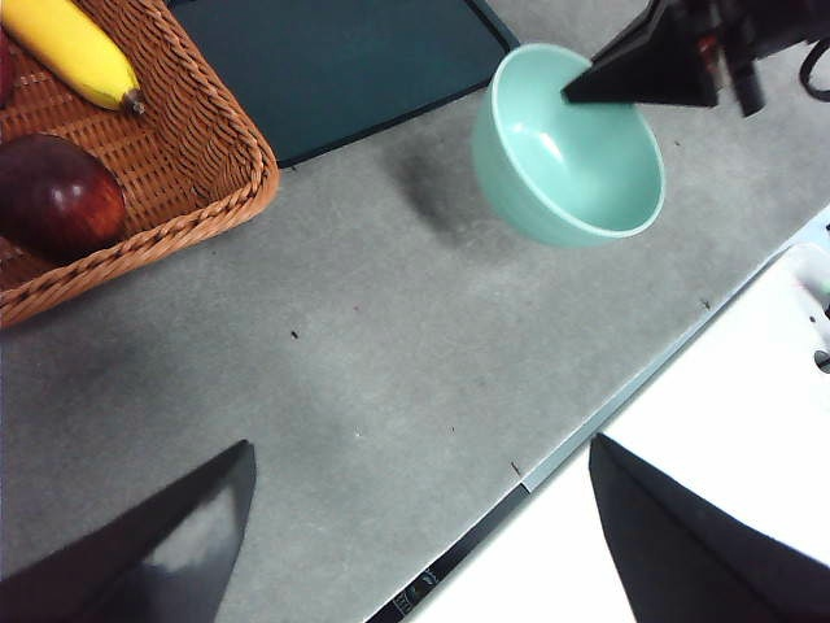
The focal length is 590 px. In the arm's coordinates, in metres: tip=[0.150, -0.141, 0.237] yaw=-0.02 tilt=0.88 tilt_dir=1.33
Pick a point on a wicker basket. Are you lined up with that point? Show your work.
Wicker basket: at (195, 168)
Where the gripper would land if it went straight down: (323, 560)
Gap right in the picture ≈ -0.097 m
Gap up in the picture ≈ 0.213 m
Picture right, in the arm's axes = (cos(yaw), sin(yaw)) = (cos(-0.02), sin(-0.02)) = (1.000, -0.020)
Picture up, in the arm's axes = (-sin(yaw), cos(yaw)) = (0.020, 1.000)
Move = gap right · picture right + gap up · picture up = -0.097 · (1.000, -0.020) + 0.213 · (0.020, 1.000) = (-0.093, 0.215) m
New position = tip + move = (0.150, -0.141) + (-0.093, 0.215) = (0.057, 0.074) m
Distance to move = √((-0.093)² + 0.215²) = 0.234 m
Lined up (within 0.02 m)? 0.234 ≥ 0.02, so no
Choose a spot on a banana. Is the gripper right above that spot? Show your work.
Banana: at (53, 29)
Where the gripper would land if it went straight down: (323, 560)
Gap right in the picture ≈ -0.180 m
Gap up in the picture ≈ 0.267 m
Picture right, in the arm's axes = (cos(yaw), sin(yaw)) = (cos(-0.02), sin(-0.02)) = (1.000, -0.020)
Picture up, in the arm's axes = (-sin(yaw), cos(yaw)) = (0.020, 1.000)
Move = gap right · picture right + gap up · picture up = -0.180 · (1.000, -0.020) + 0.267 · (0.020, 1.000) = (-0.175, 0.271) m
New position = tip + move = (0.150, -0.141) + (-0.175, 0.271) = (-0.025, 0.130) m
Distance to move = √((-0.175)² + 0.271²) = 0.323 m
Lined up (within 0.02 m)? 0.323 ≥ 0.02, so no
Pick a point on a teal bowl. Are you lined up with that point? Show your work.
Teal bowl: at (572, 174)
Where the gripper would land if it went straight down: (323, 560)
Gap right in the picture ≈ 0.142 m
Gap up in the picture ≈ 0.238 m
Picture right, in the arm's axes = (cos(yaw), sin(yaw)) = (cos(-0.02), sin(-0.02)) = (1.000, -0.020)
Picture up, in the arm's axes = (-sin(yaw), cos(yaw)) = (0.020, 1.000)
Move = gap right · picture right + gap up · picture up = 0.142 · (1.000, -0.020) + 0.238 · (0.020, 1.000) = (0.147, 0.235) m
New position = tip + move = (0.150, -0.141) + (0.147, 0.235) = (0.297, 0.094) m
Distance to move = √(0.147² + 0.235²) = 0.277 m
Lined up (within 0.02 m)? 0.277 ≥ 0.02, so no
